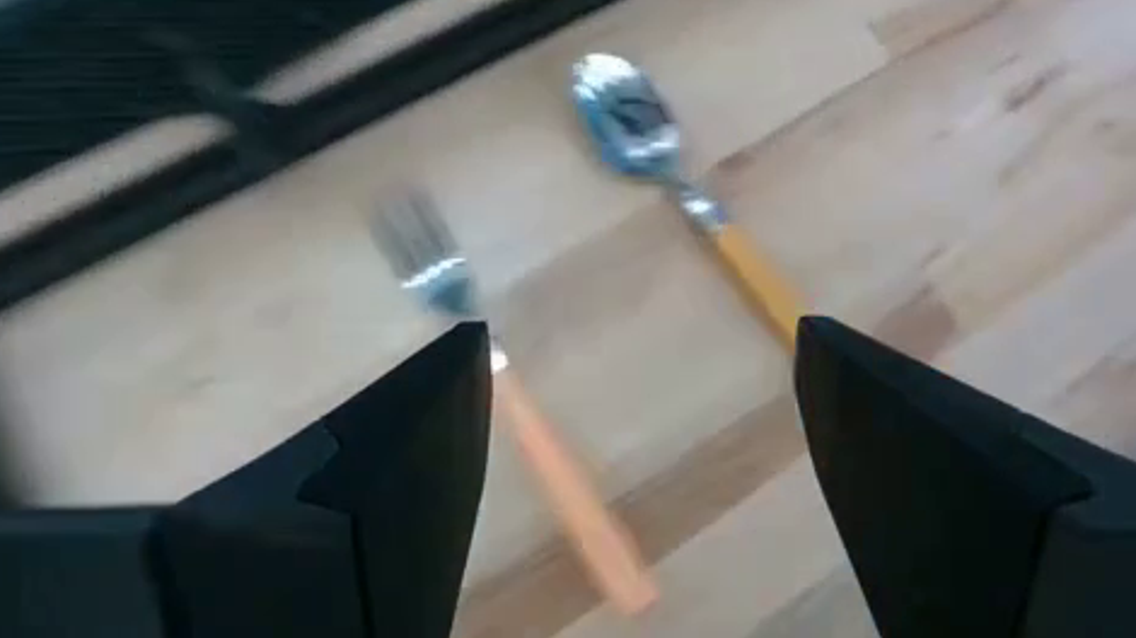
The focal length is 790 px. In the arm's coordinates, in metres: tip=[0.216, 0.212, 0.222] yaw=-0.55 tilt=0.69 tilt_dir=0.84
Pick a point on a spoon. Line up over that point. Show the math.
Spoon: at (690, 204)
Going straight down, the gripper lands at: (516, 439)
Offset right in the image ~ 0.079 m
Offset up in the image ~ 0.107 m
Image right, in the arm's axes = (cos(yaw), sin(yaw)) = (cos(-0.55), sin(-0.55)) = (0.853, -0.523)
Image up, in the arm's axes = (-sin(yaw), cos(yaw)) = (0.523, 0.853)
Move = offset right * image right + offset up * image up = 0.079 * (0.853, -0.523) + 0.107 * (0.523, 0.853) = (0.123, 0.050) m
Target = tip + move = (0.216, 0.212) + (0.123, 0.050) = (0.339, 0.262) m
Distance to move = sqrt(0.123**2 + 0.050**2) = 0.133 m
Lined up before moving (within 0.02 m)? 0.133 >= 0.02, so no
